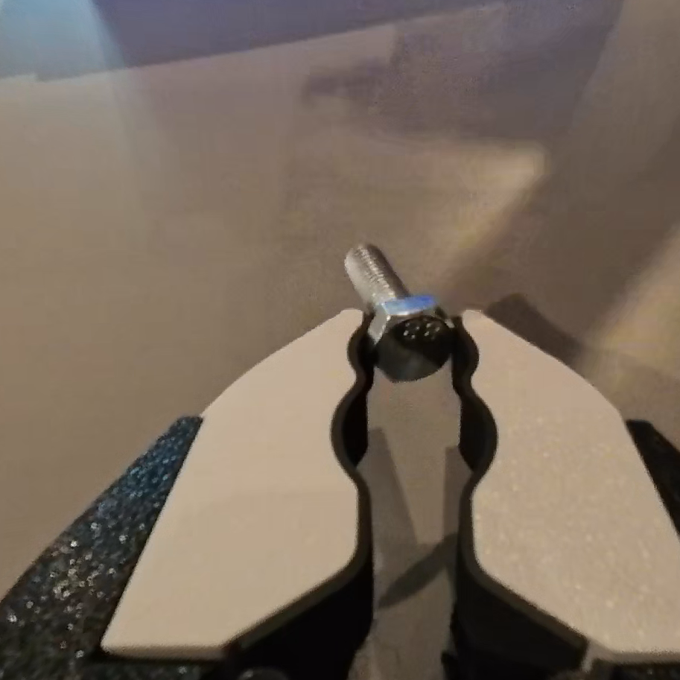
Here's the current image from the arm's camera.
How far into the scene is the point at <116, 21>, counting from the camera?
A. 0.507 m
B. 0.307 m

B

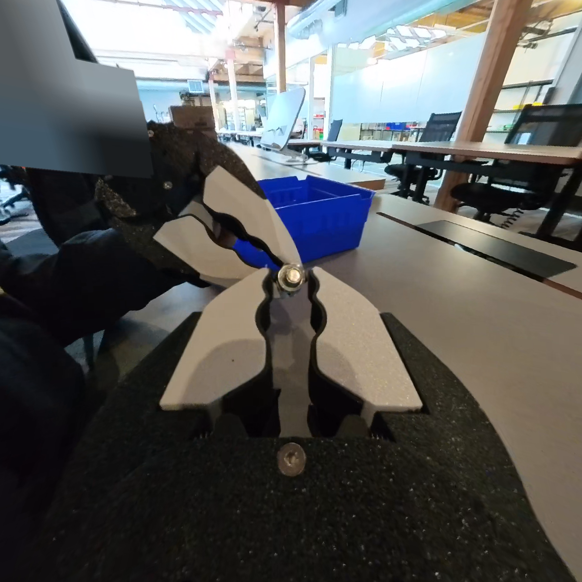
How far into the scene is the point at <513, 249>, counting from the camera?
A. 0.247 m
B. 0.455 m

B

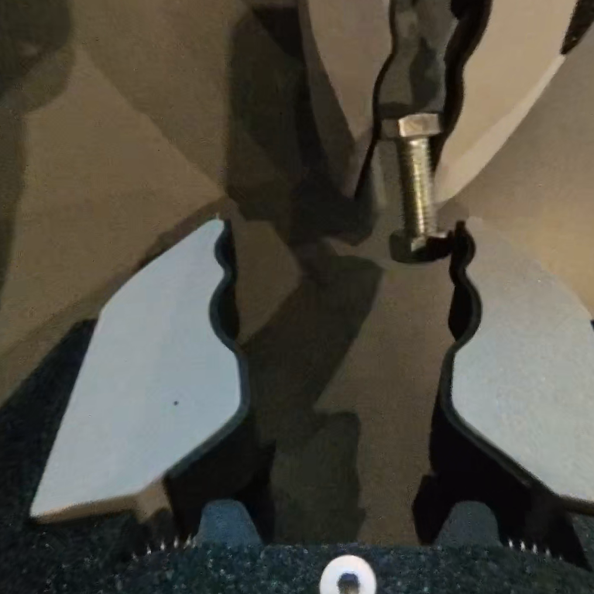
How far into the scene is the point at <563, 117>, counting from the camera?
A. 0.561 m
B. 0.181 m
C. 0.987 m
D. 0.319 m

B

